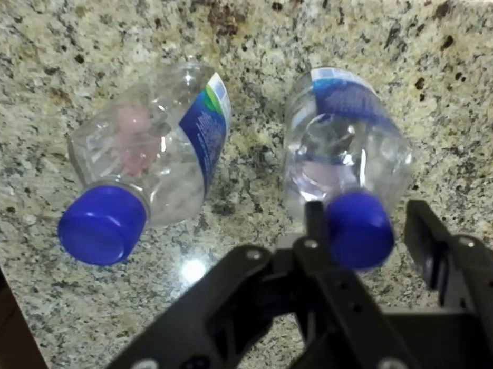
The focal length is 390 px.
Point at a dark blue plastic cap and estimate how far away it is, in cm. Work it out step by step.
Position in the image: (101, 224)
Opposite edges: (78, 259), (126, 190)
Span in pixels = √((126 - 78)² + (259 - 190)²) = 84 px
Actual span ≈ 3.4 cm
Distance = focal length × actual span / span in pixels = 390 × 3.4 / 84 = 15.8 cm
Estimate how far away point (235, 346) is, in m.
0.108
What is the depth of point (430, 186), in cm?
35.9
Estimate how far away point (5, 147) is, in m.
0.327
